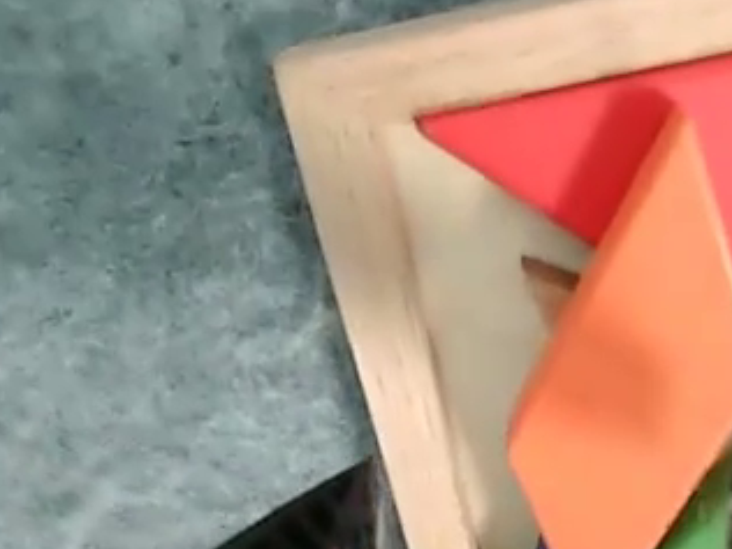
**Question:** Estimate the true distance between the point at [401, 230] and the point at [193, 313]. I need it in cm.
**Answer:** 3.6 cm

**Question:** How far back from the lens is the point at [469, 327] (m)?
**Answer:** 0.152 m

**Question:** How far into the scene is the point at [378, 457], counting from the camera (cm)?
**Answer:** 16.6 cm

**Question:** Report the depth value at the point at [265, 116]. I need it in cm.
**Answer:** 14.3 cm

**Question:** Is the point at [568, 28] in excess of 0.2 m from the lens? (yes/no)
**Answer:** no

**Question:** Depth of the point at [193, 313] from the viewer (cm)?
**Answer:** 15.7 cm

